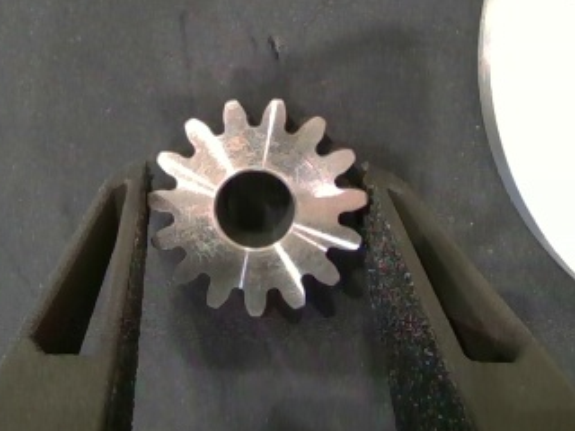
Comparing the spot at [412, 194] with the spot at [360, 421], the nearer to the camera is the spot at [412, 194].
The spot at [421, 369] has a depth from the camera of 89 mm.
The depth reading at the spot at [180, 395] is 143 mm.
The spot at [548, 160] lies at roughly 131 mm from the camera.
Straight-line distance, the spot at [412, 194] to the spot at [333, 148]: 26 mm.
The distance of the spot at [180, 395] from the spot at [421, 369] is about 75 mm.
